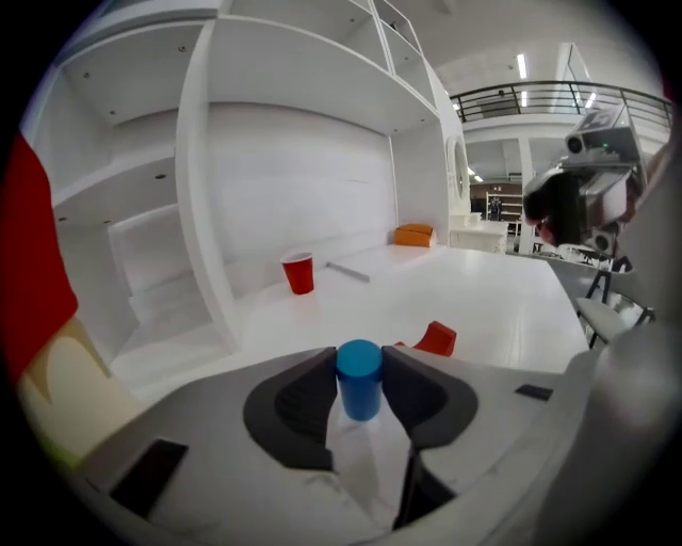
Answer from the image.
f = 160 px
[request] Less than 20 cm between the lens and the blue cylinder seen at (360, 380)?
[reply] Yes.
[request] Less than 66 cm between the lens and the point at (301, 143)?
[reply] Yes.
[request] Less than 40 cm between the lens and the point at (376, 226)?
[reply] No.
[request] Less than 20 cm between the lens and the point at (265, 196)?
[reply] No.
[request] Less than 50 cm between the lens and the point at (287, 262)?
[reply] Yes.
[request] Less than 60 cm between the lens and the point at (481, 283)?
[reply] Yes.
